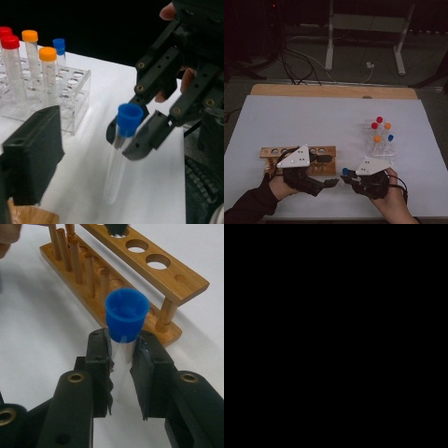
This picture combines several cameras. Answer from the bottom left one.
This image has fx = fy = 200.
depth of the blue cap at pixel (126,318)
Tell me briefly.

It's 2.5 inches away.

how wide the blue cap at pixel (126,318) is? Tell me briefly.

It measures about 0.5 inches.

